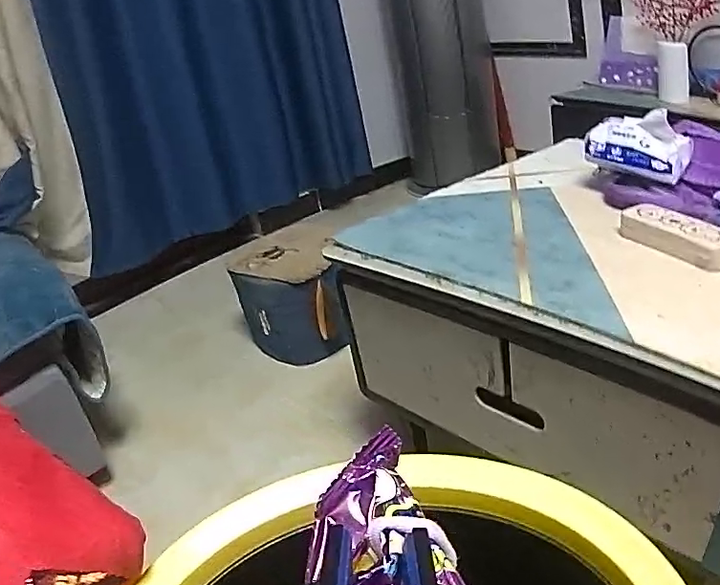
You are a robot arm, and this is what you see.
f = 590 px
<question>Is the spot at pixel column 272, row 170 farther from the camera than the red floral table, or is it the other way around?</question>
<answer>Not in view.</answer>
<question>Compute the norm of the vector from the spot at pixel column 70, row 276 to the purple wrapper near column 373, row 501.</question>
<answer>6.5 ft.</answer>
<question>Which lies at the greater depth: the spot at pixel column 300, row 86 or the low table near column 669, row 348?</question>
<answer>The spot at pixel column 300, row 86.</answer>
<question>Report the depth value at the blue box near column 277, row 310.</question>
<answer>4.3 ft.</answer>
<question>Where along the depth axis is the spot at pixel column 634, row 32, counting from the camera?</question>
<answer>5.8 ft.</answer>
<question>Depth reading at the spot at pixel column 477, row 544?</question>
<answer>0.9 ft.</answer>
